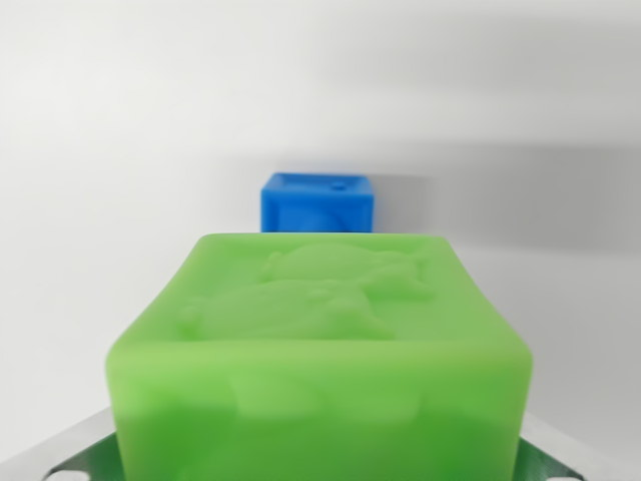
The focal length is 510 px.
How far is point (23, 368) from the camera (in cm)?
32.0
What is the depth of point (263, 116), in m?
0.28
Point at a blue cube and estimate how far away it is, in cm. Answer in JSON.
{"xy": [301, 202], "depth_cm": 24.0}
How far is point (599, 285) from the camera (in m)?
0.30
